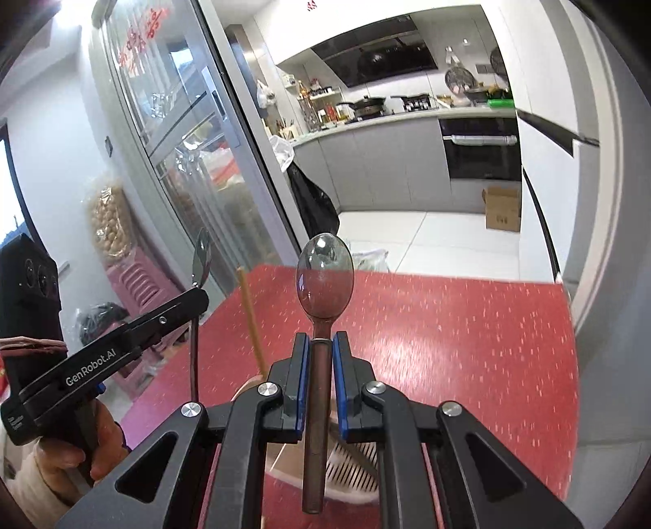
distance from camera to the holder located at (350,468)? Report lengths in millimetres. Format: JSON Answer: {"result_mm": 218}
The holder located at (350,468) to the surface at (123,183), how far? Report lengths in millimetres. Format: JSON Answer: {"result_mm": 1557}
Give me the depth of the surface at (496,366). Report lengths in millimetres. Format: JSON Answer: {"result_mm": 261}
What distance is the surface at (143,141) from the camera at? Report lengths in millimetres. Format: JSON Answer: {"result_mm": 755}
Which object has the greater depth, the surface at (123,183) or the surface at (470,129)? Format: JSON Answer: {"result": "surface at (470,129)"}
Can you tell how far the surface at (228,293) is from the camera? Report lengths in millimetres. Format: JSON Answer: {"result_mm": 1214}
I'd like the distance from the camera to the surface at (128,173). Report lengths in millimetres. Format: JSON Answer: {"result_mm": 849}
